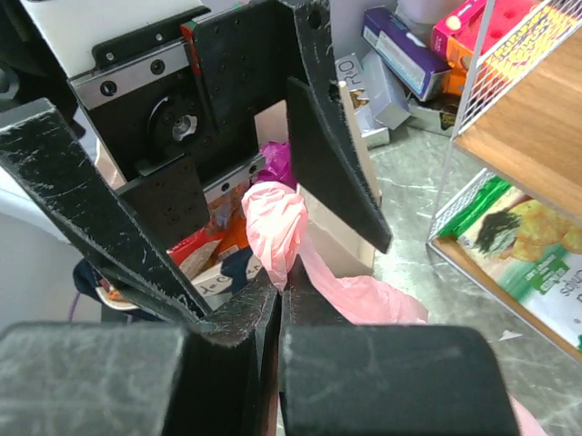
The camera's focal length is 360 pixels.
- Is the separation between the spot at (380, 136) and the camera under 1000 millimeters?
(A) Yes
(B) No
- A
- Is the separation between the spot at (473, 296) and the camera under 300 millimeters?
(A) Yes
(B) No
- B
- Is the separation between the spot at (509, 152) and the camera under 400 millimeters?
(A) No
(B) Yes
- B
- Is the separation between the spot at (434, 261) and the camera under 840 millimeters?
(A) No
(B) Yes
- B
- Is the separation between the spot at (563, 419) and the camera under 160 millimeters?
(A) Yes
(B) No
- B
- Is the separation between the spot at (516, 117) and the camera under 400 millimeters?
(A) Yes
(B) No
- A
